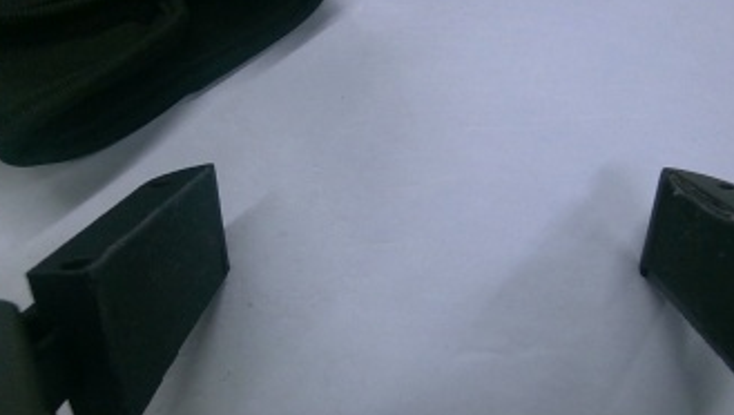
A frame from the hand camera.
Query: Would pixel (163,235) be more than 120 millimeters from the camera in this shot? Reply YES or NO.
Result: NO.
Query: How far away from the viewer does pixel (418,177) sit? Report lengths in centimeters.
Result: Approximately 10.9 centimeters.
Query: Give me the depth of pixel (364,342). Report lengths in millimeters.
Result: Approximately 95 millimeters.
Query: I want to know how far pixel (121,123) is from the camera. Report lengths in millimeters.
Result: Approximately 114 millimeters.
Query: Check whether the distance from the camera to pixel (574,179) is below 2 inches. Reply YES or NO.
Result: NO.
